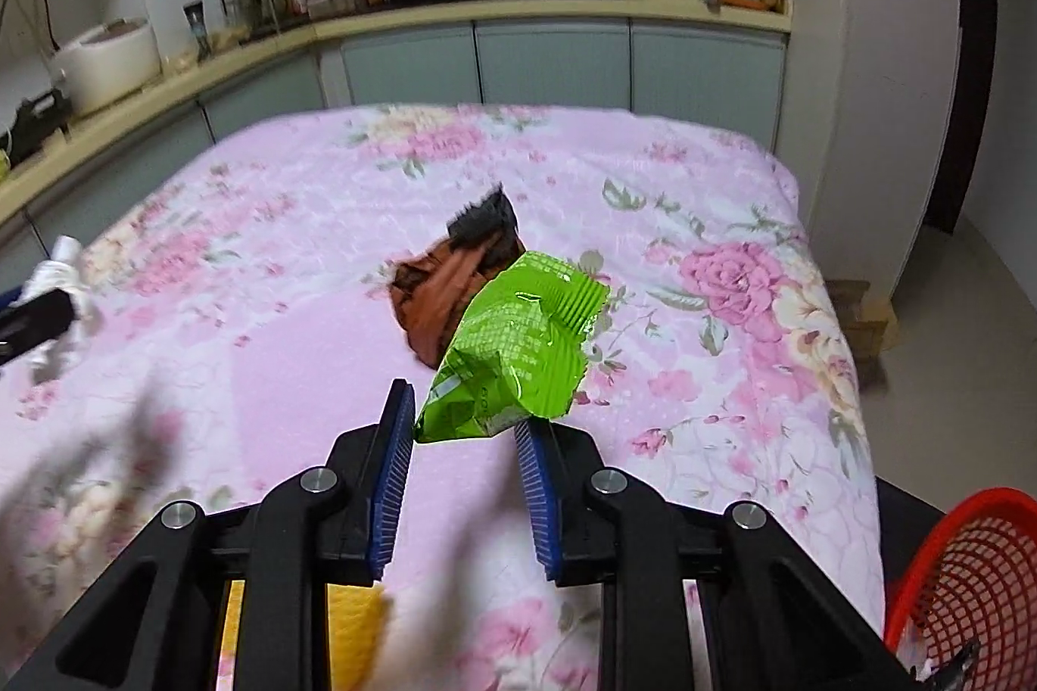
<question>With the gripper opened to 0.8 inches, will the crinkled green snack wrapper fit between the fingers?
A. No
B. Yes</question>
<answer>A</answer>
